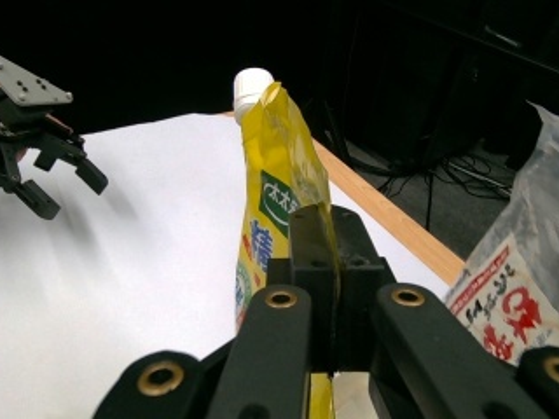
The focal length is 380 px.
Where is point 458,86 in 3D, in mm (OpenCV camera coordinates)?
(711, -489, 1482)

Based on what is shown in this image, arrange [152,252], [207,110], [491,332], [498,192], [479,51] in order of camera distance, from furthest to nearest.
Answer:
1. [498,192]
2. [207,110]
3. [479,51]
4. [152,252]
5. [491,332]

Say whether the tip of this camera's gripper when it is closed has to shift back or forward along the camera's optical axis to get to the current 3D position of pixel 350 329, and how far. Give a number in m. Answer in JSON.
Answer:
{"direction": "back", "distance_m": 0.032}

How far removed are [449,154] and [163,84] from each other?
140.1 centimetres

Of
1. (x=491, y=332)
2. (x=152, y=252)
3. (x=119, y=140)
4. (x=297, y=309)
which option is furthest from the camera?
(x=119, y=140)

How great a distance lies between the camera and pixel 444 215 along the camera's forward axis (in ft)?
5.40

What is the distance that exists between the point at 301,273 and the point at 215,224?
0.44 m

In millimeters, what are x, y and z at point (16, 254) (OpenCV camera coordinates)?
(-298, 50, 435)

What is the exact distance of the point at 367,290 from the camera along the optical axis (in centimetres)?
7.8

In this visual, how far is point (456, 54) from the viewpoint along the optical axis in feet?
4.54

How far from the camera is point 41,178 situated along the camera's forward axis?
0.53 meters

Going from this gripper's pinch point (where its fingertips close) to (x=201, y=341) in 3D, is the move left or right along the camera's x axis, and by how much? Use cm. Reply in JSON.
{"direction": "left", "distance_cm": 8.9}

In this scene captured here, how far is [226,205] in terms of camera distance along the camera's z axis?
0.54 metres

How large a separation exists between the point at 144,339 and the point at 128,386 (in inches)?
13.98

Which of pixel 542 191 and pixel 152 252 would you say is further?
pixel 152 252

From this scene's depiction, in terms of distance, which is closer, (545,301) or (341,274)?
(341,274)

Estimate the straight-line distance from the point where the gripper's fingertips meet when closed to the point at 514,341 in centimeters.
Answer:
15.7

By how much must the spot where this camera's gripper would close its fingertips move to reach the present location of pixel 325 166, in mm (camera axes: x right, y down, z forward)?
(69, -81, 544)

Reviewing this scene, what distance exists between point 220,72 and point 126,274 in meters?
1.14

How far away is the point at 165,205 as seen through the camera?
52.2 centimetres

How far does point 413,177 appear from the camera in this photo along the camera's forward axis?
183.8cm

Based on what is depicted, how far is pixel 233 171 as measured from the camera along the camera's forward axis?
23.44 inches

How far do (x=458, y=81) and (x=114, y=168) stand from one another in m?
1.36

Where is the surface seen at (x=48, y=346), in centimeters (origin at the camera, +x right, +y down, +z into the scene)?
(-21.6, 12.8, 35.9)

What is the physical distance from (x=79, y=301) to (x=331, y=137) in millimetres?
1500

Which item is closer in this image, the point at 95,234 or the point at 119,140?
the point at 95,234

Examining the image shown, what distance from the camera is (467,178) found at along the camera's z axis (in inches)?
74.19
